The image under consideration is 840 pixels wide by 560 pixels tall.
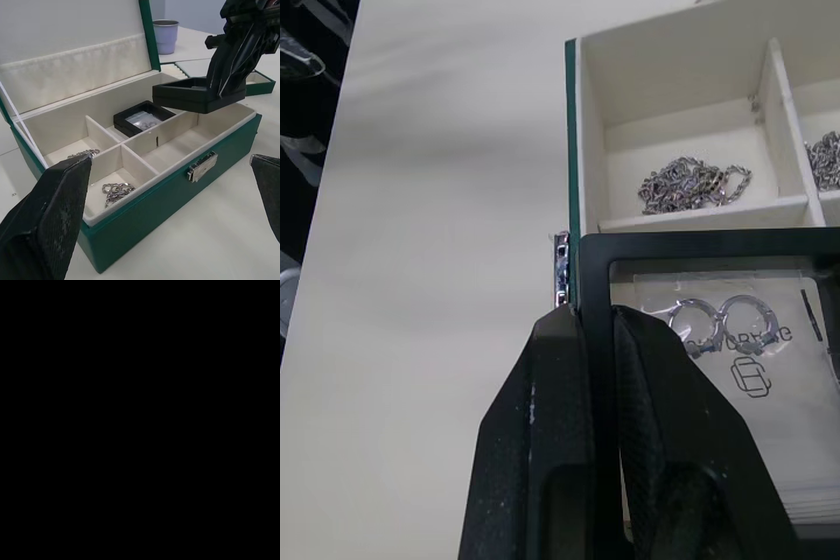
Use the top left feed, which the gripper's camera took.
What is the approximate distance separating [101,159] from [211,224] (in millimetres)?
124

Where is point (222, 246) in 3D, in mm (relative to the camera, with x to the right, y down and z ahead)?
(71, 91, 194)

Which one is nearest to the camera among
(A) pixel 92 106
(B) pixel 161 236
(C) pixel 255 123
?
(B) pixel 161 236

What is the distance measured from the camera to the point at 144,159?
0.277 m

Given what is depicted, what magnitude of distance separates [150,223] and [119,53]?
0.237m

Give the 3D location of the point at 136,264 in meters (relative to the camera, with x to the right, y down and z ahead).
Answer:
(-0.003, 0.100, 0.185)

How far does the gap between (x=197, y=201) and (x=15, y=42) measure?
0.257m

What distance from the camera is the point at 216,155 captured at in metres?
0.203

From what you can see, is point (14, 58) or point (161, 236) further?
point (14, 58)

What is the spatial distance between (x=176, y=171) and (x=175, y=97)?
73mm

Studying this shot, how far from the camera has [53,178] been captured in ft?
0.237

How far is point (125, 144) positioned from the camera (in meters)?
0.252

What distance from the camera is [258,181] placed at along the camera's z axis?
9.1cm

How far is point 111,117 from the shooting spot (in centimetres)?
32.5

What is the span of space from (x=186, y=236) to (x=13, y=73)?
247 mm

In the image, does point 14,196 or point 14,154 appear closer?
point 14,196

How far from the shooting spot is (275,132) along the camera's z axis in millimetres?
323

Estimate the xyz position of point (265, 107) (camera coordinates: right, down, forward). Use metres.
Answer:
(0.212, -0.055, 0.380)

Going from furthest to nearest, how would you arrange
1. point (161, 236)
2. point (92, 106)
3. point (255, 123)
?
1. point (92, 106)
2. point (255, 123)
3. point (161, 236)

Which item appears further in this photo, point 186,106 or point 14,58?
point 14,58

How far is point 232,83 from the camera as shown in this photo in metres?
0.191

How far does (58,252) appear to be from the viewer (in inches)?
2.64

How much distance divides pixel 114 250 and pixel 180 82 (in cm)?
18.6
